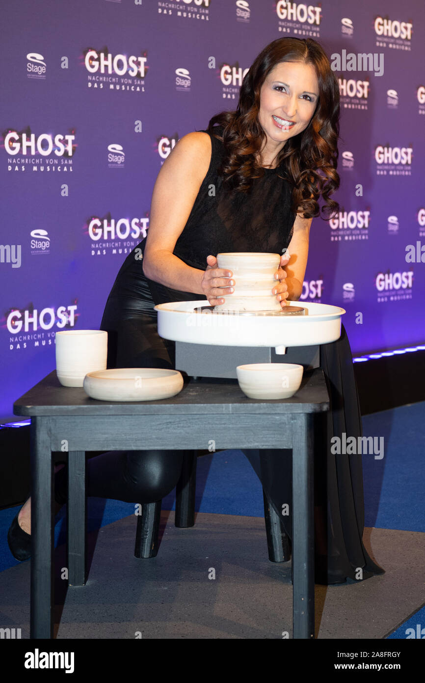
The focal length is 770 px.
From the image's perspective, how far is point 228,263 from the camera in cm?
168

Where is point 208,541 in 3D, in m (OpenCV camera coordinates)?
(-0.01, 0.64, 2.44)

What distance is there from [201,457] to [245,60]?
204cm

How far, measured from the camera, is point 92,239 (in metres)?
3.35

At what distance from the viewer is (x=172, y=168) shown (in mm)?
2094

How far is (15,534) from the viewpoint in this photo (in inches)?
89.0

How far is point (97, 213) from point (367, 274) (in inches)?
81.0

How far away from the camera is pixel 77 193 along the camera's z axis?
129 inches

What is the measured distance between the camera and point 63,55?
3152 millimetres

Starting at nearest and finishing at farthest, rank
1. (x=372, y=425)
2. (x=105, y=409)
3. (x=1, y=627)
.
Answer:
(x=105, y=409) → (x=1, y=627) → (x=372, y=425)

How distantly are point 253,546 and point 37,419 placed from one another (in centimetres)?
119

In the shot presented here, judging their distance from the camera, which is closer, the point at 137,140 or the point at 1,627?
the point at 1,627

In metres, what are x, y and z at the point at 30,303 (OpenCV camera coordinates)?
(-0.74, -0.16, 3.14)

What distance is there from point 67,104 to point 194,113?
757mm

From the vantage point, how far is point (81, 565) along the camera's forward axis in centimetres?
207

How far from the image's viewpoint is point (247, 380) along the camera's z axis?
1.46m

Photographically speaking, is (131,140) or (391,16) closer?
(131,140)

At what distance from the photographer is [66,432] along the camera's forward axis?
143 cm

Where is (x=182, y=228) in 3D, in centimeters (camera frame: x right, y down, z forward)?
(-8, -31, 209)

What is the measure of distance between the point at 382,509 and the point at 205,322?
1.72 metres

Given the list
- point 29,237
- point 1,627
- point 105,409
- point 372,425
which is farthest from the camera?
point 372,425

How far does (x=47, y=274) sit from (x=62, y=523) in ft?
3.37

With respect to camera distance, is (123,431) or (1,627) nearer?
(123,431)
